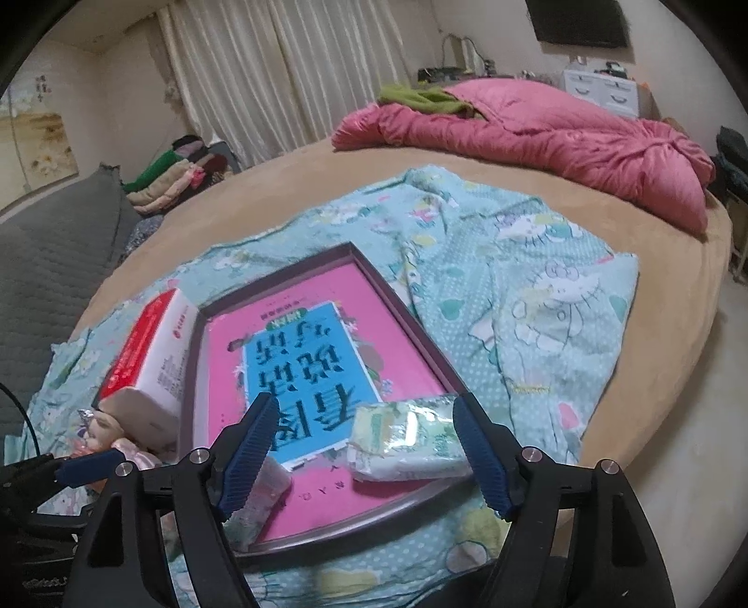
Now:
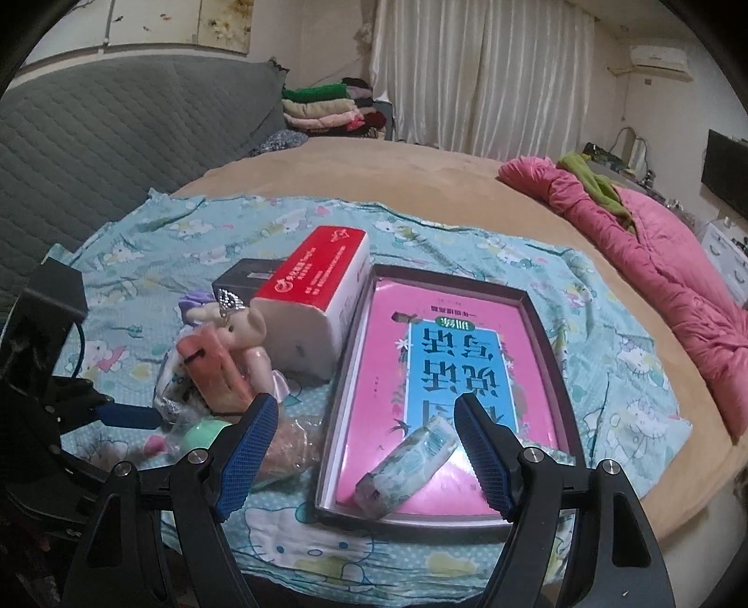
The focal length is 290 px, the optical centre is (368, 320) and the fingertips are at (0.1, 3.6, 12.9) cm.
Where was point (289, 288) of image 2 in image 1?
[115, 381]
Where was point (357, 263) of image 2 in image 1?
[170, 322]
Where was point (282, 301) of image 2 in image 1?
[110, 395]
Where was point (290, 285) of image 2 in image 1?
[116, 377]
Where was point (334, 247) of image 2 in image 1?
[149, 320]
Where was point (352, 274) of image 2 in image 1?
[165, 335]
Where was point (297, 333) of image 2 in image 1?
[140, 414]
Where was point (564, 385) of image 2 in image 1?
[415, 313]
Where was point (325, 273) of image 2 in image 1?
[137, 351]
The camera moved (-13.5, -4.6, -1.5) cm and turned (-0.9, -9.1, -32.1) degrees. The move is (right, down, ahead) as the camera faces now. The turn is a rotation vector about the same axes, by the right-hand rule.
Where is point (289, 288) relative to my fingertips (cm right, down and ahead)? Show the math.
Same point in image 1: (115, 381)
Lens distortion: too large to triangulate
Depth by eye ~ 24.4 cm
Right of the camera ~ -6.9 cm
Down from the camera ~ -2.7 cm
Offset = (right, down, depth) - fingertips = (-6.9, -2.7, 24.4) - (0.1, 3.6, 12.9) = (-7.0, -6.3, 11.5) cm
Between the fingers? no
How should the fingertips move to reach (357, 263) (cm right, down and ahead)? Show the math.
Same point in image 1: (170, 322)
Lens distortion: too large to triangulate
Depth by eye ~ 31.4 cm
Right of the camera = (x - centre x) * depth / focal length = (357 - 368) * 31.4 / 290 = -1.2 cm
Down from the camera = (y - centre y) * depth / focal length = (263 - 320) * 31.4 / 290 = -6.2 cm
Offset = (right, down, depth) - fingertips = (-1.2, -6.2, 31.4) - (0.1, 3.6, 12.9) = (-1.3, -9.8, 18.5) cm
Between the fingers? no
